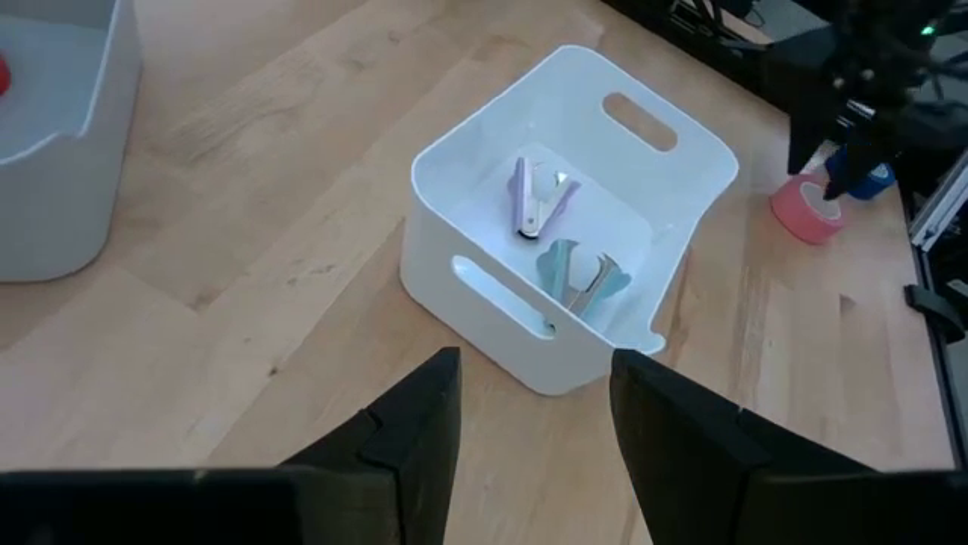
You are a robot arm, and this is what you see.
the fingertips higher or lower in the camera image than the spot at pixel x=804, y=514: higher
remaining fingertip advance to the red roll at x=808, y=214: 319 millimetres
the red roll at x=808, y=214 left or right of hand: right
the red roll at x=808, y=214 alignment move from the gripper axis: right 266 millimetres, then down 36 millimetres
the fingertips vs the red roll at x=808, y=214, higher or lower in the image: lower
